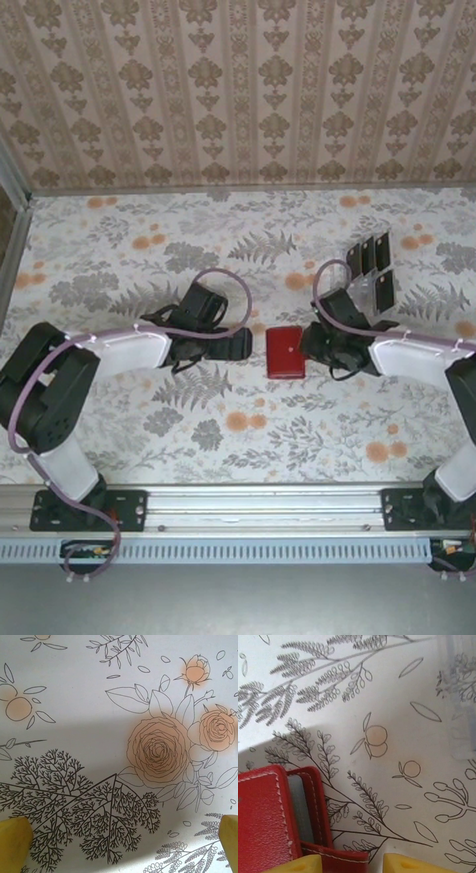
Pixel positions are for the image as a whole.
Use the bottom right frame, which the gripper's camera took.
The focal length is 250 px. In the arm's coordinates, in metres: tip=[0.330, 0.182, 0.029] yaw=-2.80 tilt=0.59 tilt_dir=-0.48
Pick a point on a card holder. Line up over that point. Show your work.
Card holder: at (241, 822)
Where the gripper would land: (355, 862)
Gap right in the picture ~ -0.053 m
Gap up in the picture ~ 0.013 m
Picture right, in the arm's axes = (cos(yaw), sin(yaw)) = (cos(-2.80), sin(-2.80)) = (-0.942, -0.335)
Picture up, in the arm's axes = (-sin(yaw), cos(yaw)) = (0.335, -0.942)
Move = gap right * picture right + gap up * picture up = -0.053 * (-0.942, -0.335) + 0.013 * (0.335, -0.942) = (0.054, 0.006) m
New position = tip + move = (0.330, 0.182) + (0.054, 0.006) = (0.384, 0.188) m
Length of the move = sqrt(0.054**2 + 0.006**2) = 0.054 m
Already lined up (within 0.02 m)? 0.054 >= 0.02, so no
